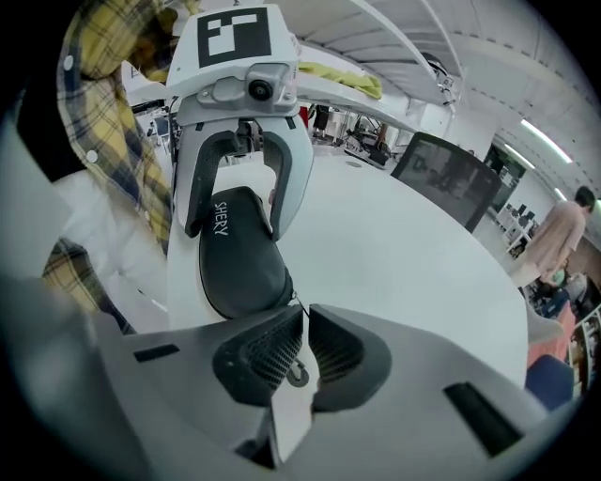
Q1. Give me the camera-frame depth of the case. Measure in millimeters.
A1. Approximately 109 mm.

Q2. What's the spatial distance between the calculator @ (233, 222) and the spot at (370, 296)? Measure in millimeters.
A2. The camera can't see the calculator from here.

